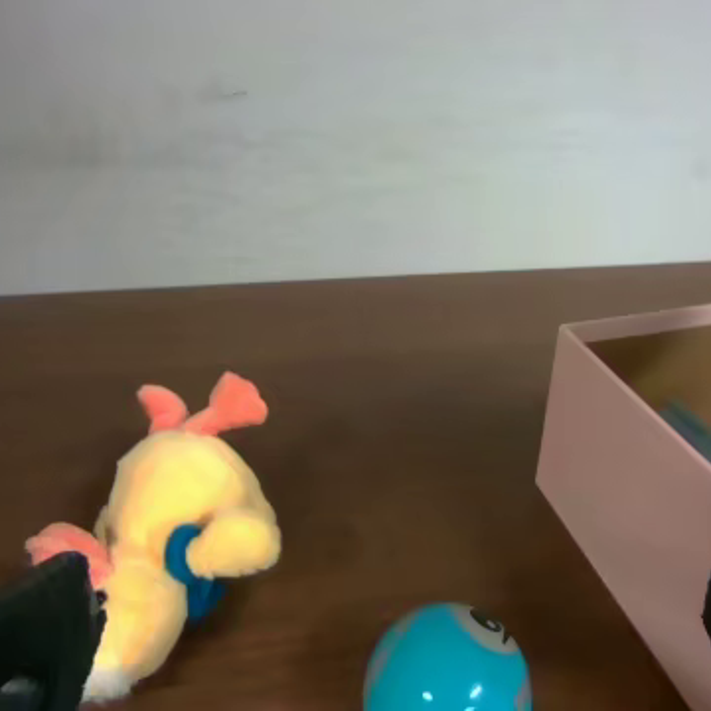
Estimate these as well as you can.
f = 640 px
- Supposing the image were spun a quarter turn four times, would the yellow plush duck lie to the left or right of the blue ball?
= left
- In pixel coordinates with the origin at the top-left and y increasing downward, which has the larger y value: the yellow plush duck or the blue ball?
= the blue ball
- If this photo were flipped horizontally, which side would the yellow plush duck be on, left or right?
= right
